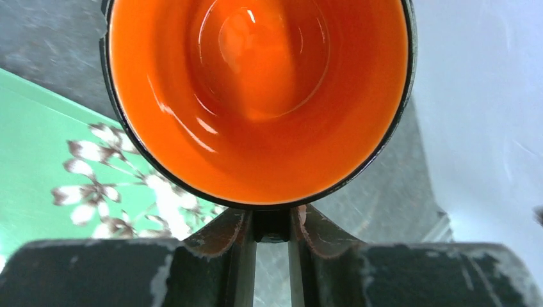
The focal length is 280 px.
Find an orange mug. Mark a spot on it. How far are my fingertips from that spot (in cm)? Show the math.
Where the fingertips would meet: at (272, 189), depth ≈ 14.9 cm
Orange mug: at (259, 86), depth ≈ 14.0 cm
Forward = object depth − fingertip depth = 14.0 − 14.9 = -0.9 cm
Right of the fingertips ≈ -0.7 cm
Down from the fingertips ≈ -5.3 cm
Straight-line distance = √(forward² + right² + down²) = √((-0.9)² + (-0.7)² + (-5.3)²) = 5.4 cm
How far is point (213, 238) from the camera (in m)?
0.08
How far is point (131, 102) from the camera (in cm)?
8.8
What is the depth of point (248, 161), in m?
0.11
